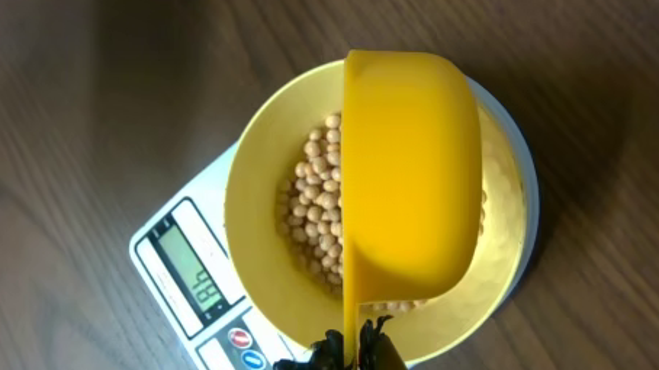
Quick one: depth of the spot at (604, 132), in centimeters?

23.1 centimeters, roughly.

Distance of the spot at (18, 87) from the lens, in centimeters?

Roughly 33.7 centimeters.

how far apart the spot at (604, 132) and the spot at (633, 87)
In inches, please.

Roughly 1.0 inches.

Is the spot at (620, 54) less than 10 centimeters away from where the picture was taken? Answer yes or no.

No

